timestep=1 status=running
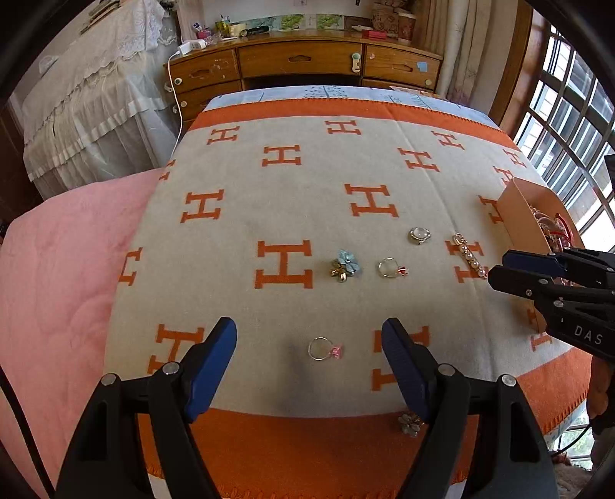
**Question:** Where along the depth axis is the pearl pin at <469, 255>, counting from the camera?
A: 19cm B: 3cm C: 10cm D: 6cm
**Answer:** A

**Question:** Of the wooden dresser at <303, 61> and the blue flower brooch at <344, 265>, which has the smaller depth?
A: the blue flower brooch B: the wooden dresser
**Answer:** A

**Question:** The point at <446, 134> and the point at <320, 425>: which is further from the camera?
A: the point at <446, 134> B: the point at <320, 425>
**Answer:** A

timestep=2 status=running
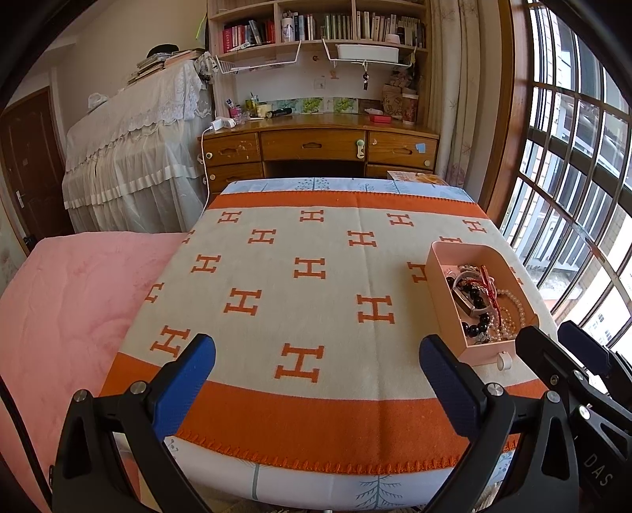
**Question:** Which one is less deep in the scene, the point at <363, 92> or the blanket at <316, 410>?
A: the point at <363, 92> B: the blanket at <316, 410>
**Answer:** B

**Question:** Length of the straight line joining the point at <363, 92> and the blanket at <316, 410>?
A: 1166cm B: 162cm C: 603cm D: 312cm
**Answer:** B

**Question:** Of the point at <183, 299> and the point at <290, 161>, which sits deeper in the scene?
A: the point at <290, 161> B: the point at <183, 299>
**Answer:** A

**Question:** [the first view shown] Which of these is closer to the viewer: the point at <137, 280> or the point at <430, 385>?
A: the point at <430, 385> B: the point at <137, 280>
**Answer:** A

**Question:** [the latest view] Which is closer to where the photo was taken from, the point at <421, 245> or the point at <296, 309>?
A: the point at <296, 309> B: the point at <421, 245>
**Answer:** A

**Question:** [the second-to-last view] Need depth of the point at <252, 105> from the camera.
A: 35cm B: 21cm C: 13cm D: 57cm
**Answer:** A

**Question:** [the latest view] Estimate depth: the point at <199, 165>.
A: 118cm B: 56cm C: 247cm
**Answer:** A

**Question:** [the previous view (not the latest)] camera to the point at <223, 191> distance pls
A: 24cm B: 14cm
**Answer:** A

